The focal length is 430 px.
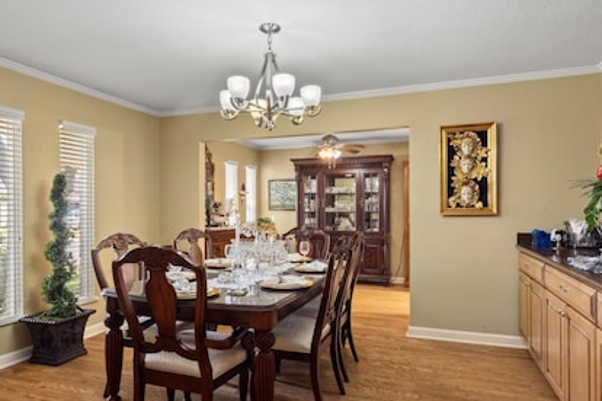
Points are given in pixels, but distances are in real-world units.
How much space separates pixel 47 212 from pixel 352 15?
10.3 ft

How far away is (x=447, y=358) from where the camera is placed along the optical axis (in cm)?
360

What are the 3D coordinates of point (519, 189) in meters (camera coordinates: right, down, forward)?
(2.02, -0.10, 3.94)

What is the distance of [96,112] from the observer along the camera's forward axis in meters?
4.43

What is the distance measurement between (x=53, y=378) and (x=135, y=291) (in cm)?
130

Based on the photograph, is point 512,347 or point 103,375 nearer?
point 103,375

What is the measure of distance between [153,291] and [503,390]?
97.6 inches

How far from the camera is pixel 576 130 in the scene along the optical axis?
3.81 meters

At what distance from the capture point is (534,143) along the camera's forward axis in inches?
154

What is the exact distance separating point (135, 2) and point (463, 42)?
2.26 meters

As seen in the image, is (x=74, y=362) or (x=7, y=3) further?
(x=74, y=362)

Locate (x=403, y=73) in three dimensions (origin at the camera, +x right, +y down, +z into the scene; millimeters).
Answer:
(925, -1142, 3876)

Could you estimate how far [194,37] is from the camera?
304cm

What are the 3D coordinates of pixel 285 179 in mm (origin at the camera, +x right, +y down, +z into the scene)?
(-287, -393, 8122)

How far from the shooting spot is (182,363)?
2160 millimetres

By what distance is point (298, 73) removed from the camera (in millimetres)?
3828

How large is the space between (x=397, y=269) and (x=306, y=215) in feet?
6.03

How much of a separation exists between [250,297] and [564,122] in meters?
3.26

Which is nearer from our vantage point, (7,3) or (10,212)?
(7,3)

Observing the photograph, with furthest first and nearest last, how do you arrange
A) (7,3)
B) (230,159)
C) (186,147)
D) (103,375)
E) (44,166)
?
(230,159) > (186,147) > (44,166) > (103,375) > (7,3)

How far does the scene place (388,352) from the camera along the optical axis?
374 centimetres

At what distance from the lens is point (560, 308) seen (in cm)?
247

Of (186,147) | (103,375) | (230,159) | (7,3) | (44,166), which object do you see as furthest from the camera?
(230,159)
